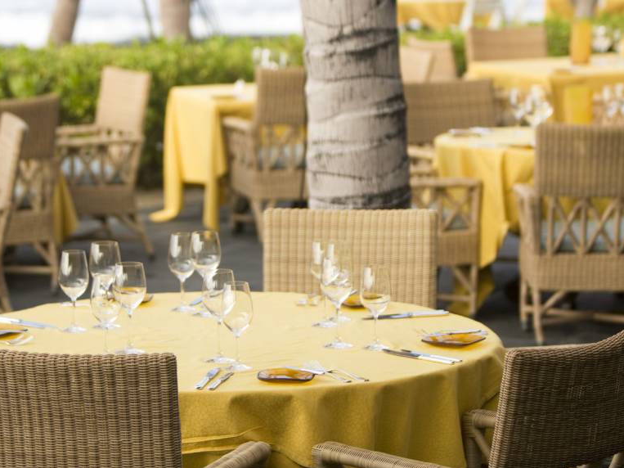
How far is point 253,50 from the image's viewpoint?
11.5 m

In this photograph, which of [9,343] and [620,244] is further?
[620,244]

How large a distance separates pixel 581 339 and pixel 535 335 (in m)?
0.21

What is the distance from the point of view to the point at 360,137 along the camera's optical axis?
5.17m

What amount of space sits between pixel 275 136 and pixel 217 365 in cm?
545

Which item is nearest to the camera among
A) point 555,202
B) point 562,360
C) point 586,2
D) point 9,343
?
point 562,360

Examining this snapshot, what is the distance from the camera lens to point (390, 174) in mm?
5229

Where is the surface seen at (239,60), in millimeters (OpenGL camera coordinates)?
(-568, 1351, -11342)

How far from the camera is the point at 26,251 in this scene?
29.6 ft

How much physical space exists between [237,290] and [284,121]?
5203 mm

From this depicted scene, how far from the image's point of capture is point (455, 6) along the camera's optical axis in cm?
2138

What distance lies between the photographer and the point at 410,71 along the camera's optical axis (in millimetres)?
10143

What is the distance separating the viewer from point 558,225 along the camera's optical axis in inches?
263

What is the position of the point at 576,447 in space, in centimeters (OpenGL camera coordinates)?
(53, -43, -297)

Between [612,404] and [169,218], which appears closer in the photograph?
[612,404]

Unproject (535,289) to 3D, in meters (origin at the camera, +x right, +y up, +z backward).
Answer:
(1.00, -0.25, -6.59)

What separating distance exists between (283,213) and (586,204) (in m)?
2.28

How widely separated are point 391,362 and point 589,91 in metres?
4.42

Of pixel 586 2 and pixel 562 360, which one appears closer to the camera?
pixel 562 360

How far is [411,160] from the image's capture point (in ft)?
27.1

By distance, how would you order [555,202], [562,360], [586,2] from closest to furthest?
[562,360] < [555,202] < [586,2]

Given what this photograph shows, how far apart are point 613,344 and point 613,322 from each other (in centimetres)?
418

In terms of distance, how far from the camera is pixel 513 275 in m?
8.06
